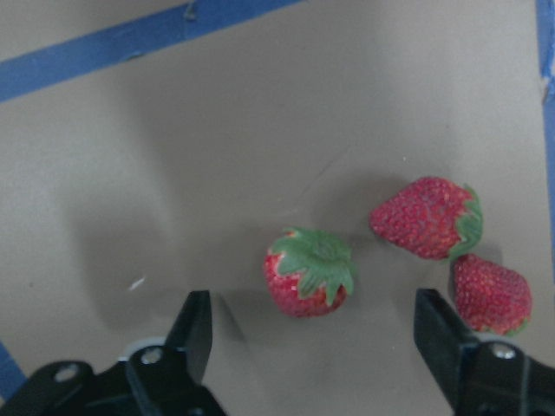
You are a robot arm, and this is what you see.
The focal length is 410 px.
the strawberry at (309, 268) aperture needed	30mm
